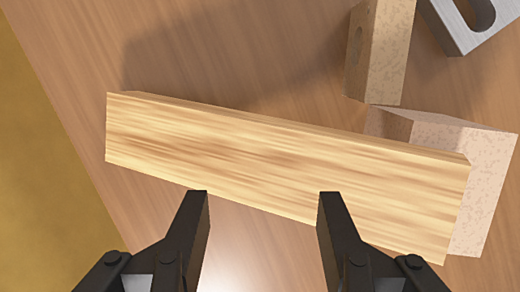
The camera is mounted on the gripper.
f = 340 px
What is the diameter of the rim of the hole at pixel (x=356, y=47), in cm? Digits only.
2.7
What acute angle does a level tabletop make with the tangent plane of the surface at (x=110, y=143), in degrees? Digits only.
24
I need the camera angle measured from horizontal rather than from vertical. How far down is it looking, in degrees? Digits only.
77
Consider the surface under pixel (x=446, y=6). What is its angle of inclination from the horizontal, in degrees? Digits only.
0
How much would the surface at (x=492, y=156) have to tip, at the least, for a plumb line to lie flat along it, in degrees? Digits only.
90
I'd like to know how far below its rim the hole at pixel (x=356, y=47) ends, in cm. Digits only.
0.4
